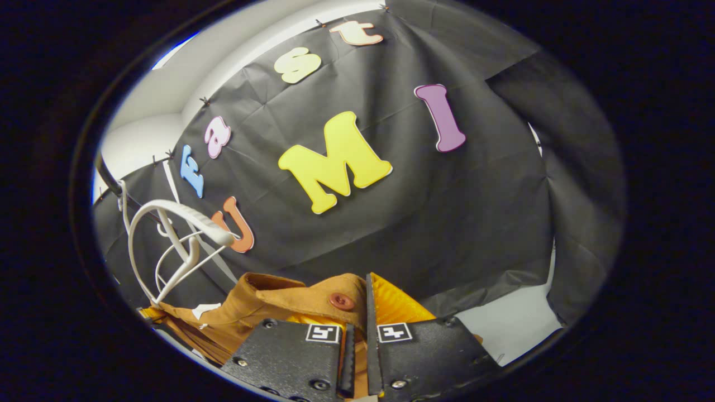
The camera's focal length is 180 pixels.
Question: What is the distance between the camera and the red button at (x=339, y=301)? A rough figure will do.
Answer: 95 millimetres

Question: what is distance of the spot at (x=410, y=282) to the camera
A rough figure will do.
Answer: 744 millimetres

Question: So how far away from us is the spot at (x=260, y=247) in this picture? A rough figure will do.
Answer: 740 millimetres

